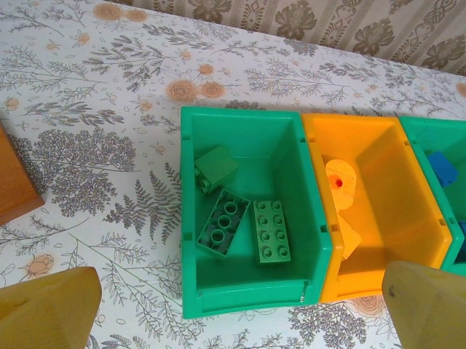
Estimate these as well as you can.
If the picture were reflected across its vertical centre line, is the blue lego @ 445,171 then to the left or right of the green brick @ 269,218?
left

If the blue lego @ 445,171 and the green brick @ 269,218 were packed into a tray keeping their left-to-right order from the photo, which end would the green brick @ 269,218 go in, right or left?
left

